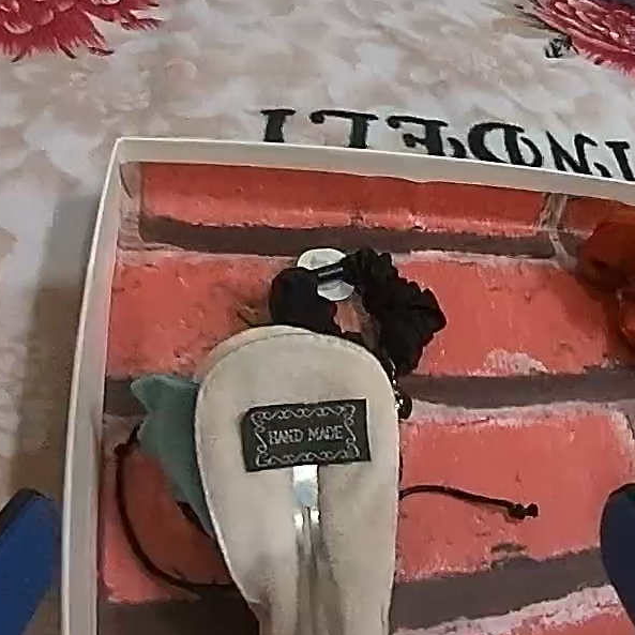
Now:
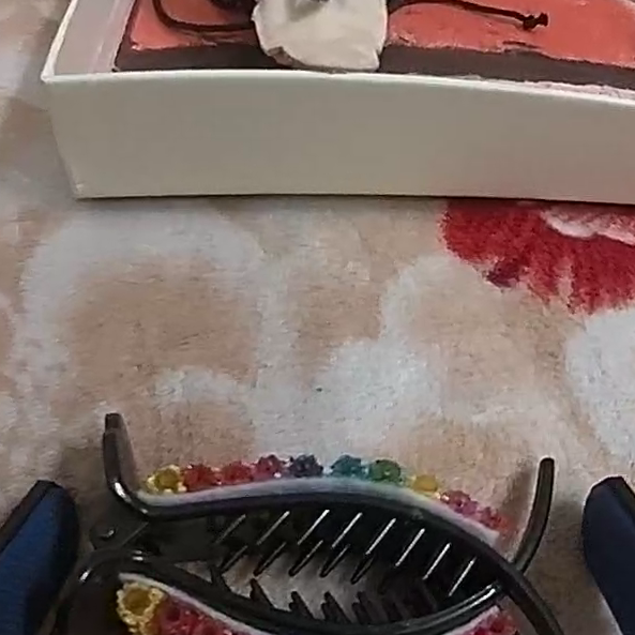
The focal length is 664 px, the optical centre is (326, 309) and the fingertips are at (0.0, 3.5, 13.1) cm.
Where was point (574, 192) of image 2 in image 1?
out of view
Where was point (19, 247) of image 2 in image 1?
out of view
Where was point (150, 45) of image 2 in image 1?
[127, 595]
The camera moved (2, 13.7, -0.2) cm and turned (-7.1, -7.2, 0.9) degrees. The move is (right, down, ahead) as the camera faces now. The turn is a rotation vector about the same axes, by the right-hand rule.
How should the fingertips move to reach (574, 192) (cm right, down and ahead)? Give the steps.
Same point in image 1: out of view, so can't triangulate
Estimated depth ≈ 15.2 cm
Right of the camera ≈ 6.1 cm
Down from the camera ≈ -2.9 cm
Offset = (right, down, depth) − fingertips = (6.1, -2.9, 15.2) − (0.0, 3.5, 13.1) = (6.1, -6.4, 2.1) cm
Between the fingers? no
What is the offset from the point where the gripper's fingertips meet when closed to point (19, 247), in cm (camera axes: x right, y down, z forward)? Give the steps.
Same point in image 1: out of view, so can't triangulate
Estimated depth ≈ 13.8 cm
Right of the camera ≈ -6.9 cm
Down from the camera ≈ -1.4 cm
Offset = (right, down, depth) − fingertips = (-6.9, -1.4, 13.8) − (0.0, 3.5, 13.1) = (-6.9, -4.9, 0.7) cm
Between the fingers? no
